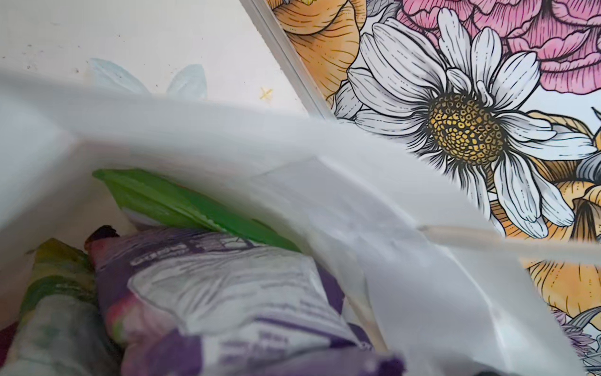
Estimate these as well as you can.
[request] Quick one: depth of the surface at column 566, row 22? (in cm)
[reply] 29.3 cm
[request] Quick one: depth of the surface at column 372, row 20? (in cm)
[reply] 42.7 cm
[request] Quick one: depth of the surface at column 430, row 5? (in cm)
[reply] 37.1 cm
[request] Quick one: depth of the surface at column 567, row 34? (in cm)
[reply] 29.5 cm
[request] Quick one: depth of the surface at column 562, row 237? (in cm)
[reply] 37.4 cm
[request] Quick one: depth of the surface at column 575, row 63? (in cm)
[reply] 29.9 cm
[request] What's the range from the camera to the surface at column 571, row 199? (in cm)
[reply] 35.0 cm
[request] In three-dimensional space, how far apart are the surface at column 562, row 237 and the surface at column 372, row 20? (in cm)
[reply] 36.0 cm
